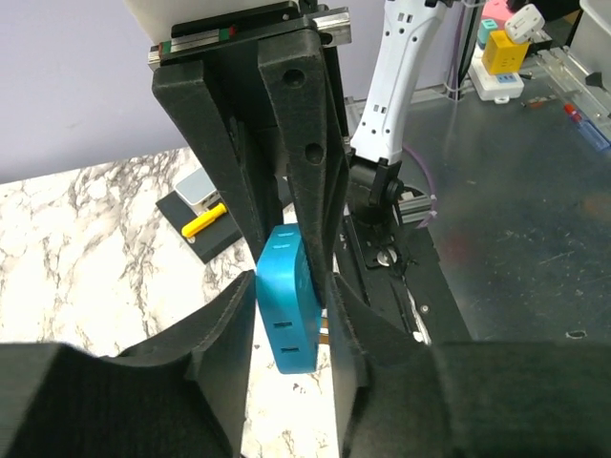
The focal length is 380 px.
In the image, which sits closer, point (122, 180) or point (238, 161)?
point (238, 161)

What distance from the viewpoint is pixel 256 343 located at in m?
0.538

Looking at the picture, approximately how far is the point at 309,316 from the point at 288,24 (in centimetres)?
11.7

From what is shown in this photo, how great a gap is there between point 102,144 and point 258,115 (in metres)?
0.760

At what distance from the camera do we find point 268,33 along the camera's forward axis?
5.21 inches

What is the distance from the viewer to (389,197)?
1.721 ft

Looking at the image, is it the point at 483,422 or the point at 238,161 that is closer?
the point at 483,422

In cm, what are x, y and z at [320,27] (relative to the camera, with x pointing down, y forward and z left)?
(-7.7, 13.9, -0.4)

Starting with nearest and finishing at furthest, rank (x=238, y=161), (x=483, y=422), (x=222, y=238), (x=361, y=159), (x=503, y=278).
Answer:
(x=483, y=422) < (x=238, y=161) < (x=361, y=159) < (x=503, y=278) < (x=222, y=238)

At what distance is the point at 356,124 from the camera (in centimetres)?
76.1

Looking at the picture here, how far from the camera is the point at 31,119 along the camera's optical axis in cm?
71.7

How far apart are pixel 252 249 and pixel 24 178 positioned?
0.892 meters

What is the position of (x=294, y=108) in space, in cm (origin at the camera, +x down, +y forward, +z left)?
(-4.7, 14.1, 0.5)

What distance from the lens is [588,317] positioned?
1.673 feet

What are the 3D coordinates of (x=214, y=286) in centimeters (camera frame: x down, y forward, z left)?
(8.5, 59.7, 15.1)

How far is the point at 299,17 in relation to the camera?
0.457ft

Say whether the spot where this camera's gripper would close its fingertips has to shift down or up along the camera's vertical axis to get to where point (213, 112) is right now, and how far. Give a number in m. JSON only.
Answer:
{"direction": "up", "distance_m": 0.066}

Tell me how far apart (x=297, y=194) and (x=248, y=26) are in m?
0.068

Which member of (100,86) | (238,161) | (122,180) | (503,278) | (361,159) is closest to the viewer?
(238,161)

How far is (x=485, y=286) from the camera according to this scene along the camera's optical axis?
55.0 cm

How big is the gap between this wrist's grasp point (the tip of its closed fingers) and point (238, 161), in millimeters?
56

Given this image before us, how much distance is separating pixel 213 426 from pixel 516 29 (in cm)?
87.1

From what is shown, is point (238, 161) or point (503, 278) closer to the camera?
point (238, 161)

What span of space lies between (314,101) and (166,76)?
5.5 cm

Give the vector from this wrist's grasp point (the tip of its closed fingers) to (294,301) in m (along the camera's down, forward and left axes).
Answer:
(0.008, 0.000, -0.001)

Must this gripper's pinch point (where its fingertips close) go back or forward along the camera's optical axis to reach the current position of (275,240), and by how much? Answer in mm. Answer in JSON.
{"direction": "forward", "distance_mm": 23}

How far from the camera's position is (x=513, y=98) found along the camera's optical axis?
2.508ft
